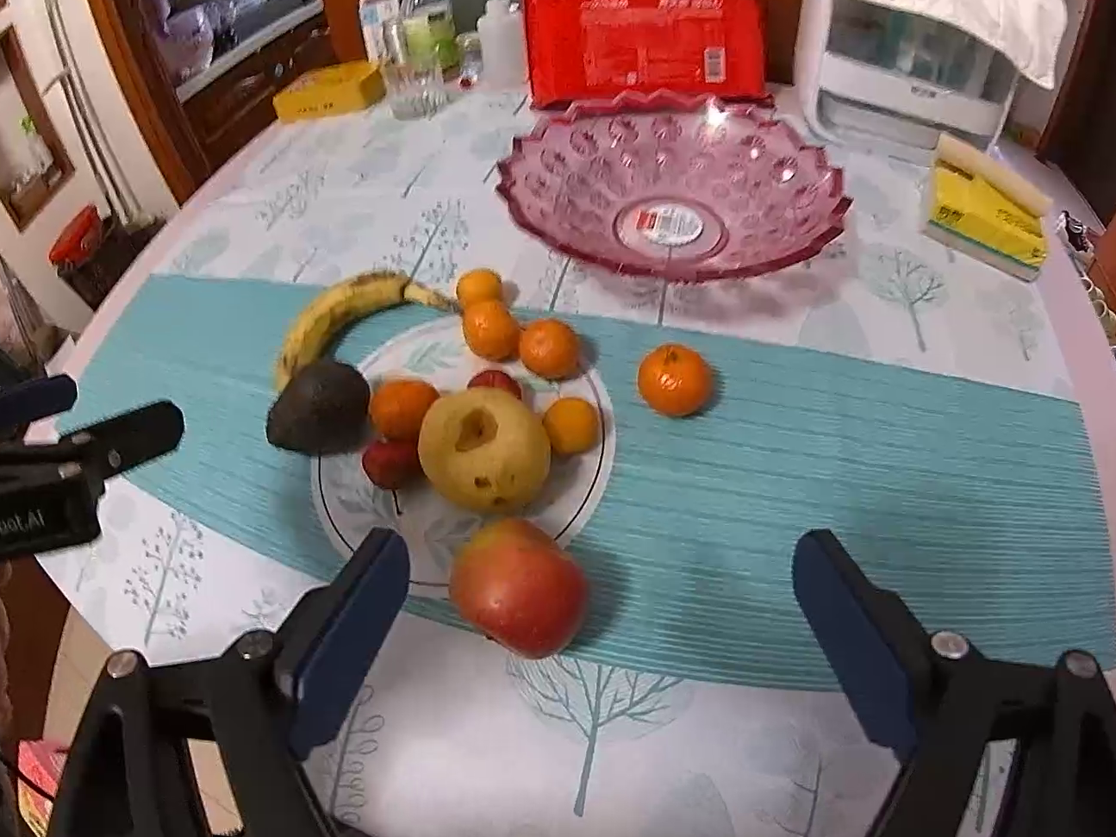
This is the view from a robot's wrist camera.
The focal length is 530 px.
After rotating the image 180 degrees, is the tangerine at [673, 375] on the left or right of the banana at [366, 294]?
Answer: left
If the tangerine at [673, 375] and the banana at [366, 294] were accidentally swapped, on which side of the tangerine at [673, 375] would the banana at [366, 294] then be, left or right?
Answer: right
